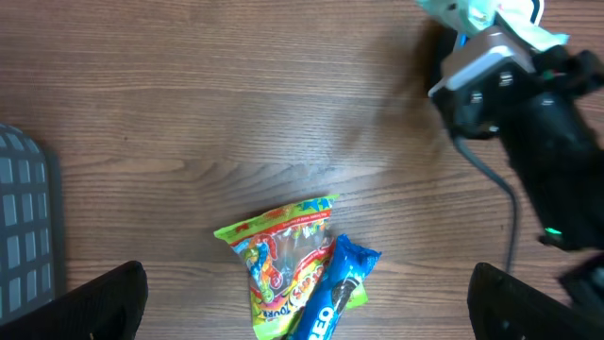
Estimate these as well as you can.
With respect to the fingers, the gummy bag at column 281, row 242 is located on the left.
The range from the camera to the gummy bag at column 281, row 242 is thirty-three centimetres.
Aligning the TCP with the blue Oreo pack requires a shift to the right.
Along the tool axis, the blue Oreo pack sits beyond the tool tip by nineteen centimetres.
